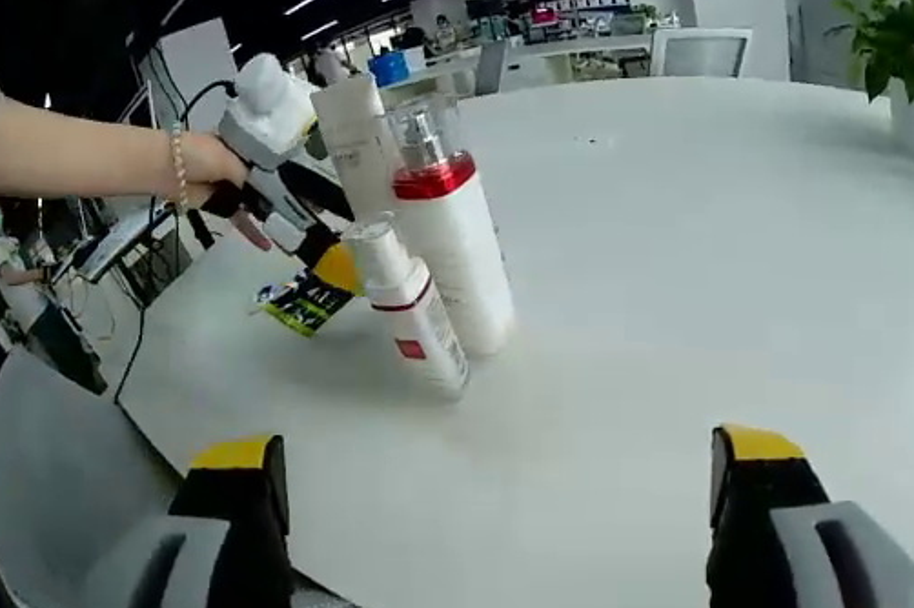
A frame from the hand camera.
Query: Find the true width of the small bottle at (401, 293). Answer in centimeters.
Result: 2.9 cm.
